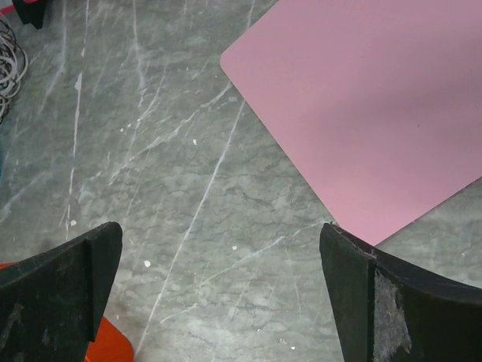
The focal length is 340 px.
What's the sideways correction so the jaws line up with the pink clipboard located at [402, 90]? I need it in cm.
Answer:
right by 13.5 centimetres
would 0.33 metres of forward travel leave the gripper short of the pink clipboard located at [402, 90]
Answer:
no
